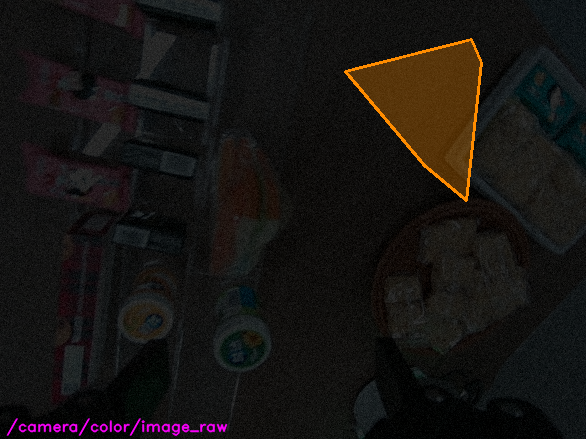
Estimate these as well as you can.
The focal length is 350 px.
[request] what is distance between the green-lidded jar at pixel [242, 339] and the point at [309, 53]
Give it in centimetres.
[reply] Roughly 38.5 centimetres.
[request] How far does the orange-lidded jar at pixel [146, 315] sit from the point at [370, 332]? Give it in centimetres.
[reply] Roughly 42.7 centimetres.
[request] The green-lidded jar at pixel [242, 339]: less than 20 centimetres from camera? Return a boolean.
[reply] False
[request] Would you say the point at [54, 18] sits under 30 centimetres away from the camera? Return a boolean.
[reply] False
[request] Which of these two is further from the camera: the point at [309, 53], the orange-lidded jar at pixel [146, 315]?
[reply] The point at [309, 53].
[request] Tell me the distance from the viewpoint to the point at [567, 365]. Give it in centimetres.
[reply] Roughly 82.4 centimetres.
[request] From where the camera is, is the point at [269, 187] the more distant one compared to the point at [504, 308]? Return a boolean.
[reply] False
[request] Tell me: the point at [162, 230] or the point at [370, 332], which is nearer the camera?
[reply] The point at [162, 230].
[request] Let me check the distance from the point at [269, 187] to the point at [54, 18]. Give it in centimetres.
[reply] Roughly 36.1 centimetres.
